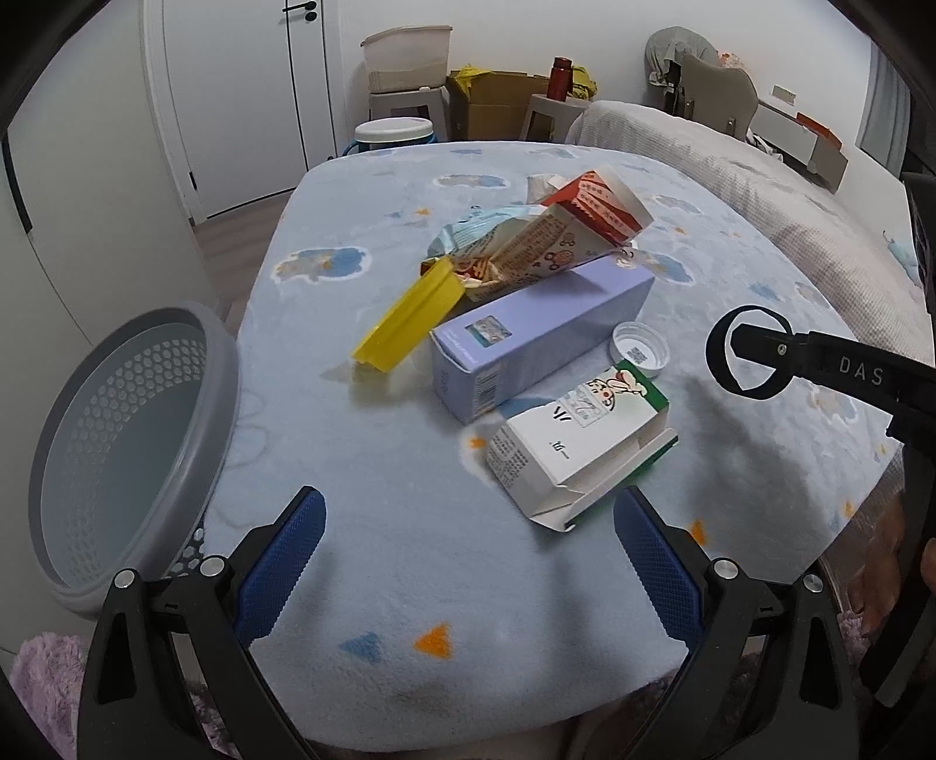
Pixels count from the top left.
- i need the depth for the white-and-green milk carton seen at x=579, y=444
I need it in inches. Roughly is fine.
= 6
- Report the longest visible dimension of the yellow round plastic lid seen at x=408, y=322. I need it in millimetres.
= 61
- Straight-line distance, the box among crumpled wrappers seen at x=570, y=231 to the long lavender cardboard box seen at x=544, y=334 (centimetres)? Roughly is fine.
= 5
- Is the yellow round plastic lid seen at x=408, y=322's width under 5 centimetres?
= Yes.
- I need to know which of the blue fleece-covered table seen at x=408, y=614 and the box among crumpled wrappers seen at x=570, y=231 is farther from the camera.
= box among crumpled wrappers
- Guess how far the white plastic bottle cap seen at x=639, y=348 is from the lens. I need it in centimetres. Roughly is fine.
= 22
